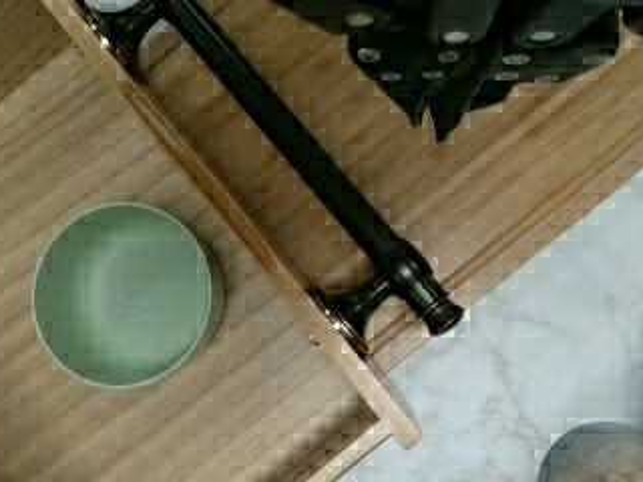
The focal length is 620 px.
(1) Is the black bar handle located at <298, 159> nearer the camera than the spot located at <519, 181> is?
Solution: Yes.
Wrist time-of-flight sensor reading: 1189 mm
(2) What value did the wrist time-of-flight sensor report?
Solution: 1189 mm
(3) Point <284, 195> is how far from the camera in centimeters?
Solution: 43.4 cm.
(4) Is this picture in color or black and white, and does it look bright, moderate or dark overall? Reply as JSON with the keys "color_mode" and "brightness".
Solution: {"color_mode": "color", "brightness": "moderate"}
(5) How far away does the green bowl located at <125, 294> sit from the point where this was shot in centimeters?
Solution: 42.0 cm.
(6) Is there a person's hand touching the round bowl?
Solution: No, nobody's hand is touching the bowl.
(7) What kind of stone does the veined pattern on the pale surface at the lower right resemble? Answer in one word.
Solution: Marble
